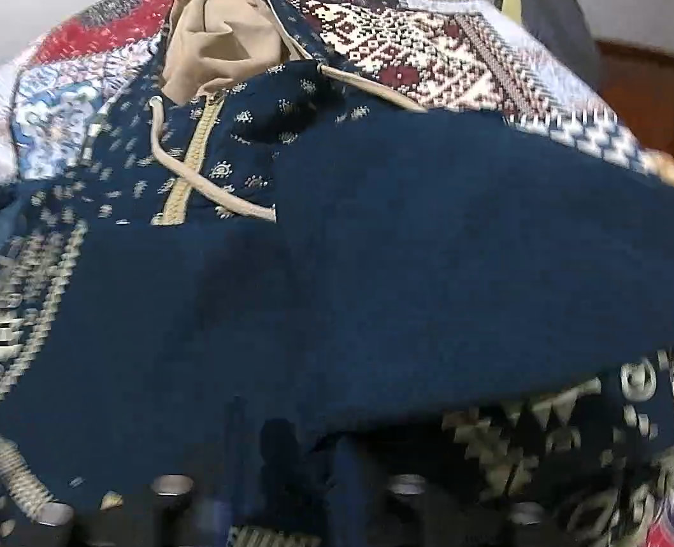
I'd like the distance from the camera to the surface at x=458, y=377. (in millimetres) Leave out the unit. 99
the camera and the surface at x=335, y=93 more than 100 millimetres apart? yes
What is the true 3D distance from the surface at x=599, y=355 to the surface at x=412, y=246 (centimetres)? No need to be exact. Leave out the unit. 7
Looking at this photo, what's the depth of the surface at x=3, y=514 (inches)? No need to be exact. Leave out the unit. 5
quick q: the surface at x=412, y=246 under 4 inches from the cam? no
